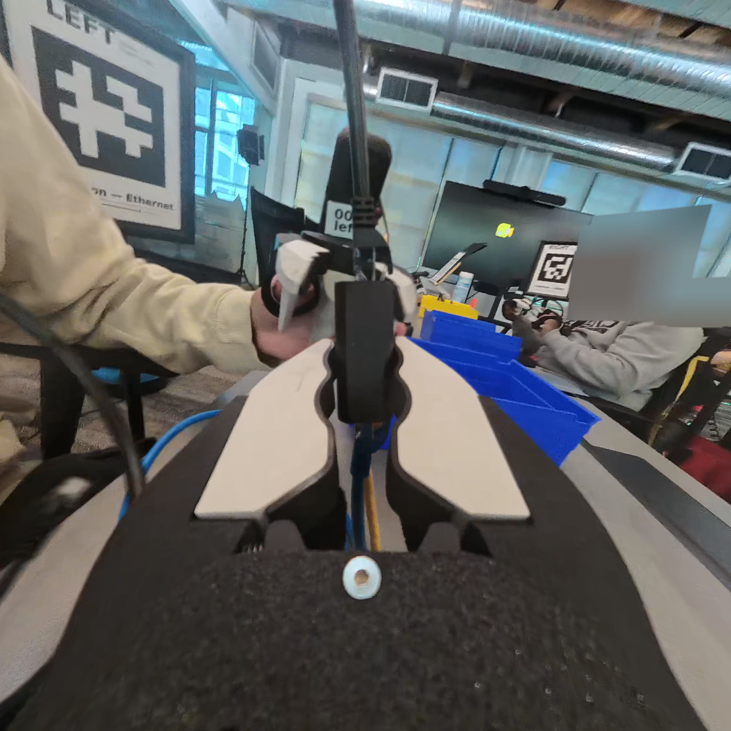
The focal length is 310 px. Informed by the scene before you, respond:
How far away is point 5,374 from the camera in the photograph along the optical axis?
4.558 feet

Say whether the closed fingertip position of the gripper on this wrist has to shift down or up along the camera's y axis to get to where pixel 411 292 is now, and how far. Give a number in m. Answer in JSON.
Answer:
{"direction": "up", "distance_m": 0.036}

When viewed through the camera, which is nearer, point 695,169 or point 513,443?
point 513,443

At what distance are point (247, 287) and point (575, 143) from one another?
4.625 meters

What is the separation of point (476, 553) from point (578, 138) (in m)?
5.399

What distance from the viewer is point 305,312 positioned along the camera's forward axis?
0.819 feet

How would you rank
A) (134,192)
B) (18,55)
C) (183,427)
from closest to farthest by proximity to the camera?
1. (183,427)
2. (18,55)
3. (134,192)

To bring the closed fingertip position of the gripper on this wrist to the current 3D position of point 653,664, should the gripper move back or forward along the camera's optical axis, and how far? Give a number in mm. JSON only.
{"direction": "back", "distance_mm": 99}

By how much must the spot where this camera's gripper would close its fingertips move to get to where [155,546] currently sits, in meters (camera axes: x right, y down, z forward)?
(-0.038, 0.043, -0.087)

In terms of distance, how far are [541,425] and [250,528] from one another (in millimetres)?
393

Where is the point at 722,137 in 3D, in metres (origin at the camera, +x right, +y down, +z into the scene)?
(4.281, -2.735, 3.675)

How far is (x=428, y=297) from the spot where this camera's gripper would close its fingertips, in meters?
1.517

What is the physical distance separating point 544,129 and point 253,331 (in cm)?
509.6

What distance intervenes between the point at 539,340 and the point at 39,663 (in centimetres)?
149.3

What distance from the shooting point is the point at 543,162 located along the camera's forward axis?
4253 millimetres

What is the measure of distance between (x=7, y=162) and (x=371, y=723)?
0.444 meters

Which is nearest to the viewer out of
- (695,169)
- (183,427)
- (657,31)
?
(183,427)

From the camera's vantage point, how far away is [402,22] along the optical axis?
2573 mm

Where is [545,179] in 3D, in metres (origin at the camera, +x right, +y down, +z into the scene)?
(2.658, -2.742, 4.531)

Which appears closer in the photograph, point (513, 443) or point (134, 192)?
point (513, 443)

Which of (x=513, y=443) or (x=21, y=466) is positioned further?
(x=21, y=466)

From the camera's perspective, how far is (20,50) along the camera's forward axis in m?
0.394

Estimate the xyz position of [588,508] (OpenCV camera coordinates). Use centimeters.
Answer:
(4.7, 3.0, 6.4)

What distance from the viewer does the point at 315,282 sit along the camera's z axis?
0.792 feet

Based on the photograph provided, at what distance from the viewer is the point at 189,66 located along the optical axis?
0.524 meters

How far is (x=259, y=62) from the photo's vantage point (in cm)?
368.6

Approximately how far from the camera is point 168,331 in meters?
0.346
